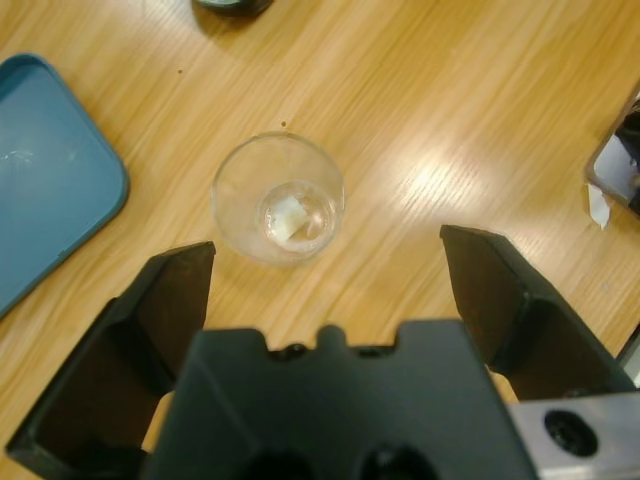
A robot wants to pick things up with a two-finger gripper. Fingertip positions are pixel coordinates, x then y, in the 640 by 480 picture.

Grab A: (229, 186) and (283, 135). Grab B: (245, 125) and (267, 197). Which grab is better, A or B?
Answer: B

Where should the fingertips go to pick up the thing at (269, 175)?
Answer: [[232, 141], [269, 190]]

